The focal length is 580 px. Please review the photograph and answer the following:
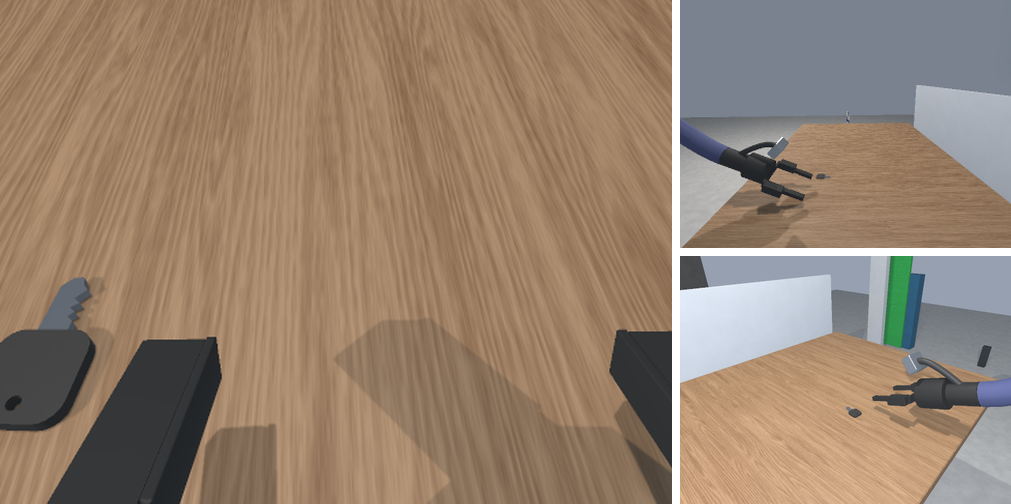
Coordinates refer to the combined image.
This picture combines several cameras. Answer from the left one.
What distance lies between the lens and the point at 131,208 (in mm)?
190

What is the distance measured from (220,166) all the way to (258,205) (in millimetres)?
27

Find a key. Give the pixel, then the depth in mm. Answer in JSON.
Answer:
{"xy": [36, 370], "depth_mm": 147}

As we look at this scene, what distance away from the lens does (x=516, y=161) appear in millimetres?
179

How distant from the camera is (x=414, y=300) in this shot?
14.9 centimetres

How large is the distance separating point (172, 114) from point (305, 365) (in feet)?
0.423

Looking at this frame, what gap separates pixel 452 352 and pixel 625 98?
0.117 metres

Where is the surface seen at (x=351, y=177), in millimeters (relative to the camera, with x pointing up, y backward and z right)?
(24, -185, 5)

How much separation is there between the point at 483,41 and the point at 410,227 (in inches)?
4.22

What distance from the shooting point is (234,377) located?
14.1cm

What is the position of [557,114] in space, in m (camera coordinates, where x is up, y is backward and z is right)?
(0.046, -0.192, 0.074)

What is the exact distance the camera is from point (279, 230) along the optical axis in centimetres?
17.3

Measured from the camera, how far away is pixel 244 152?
0.201 m

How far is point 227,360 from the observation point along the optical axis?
0.475 ft

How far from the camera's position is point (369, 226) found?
16.9cm
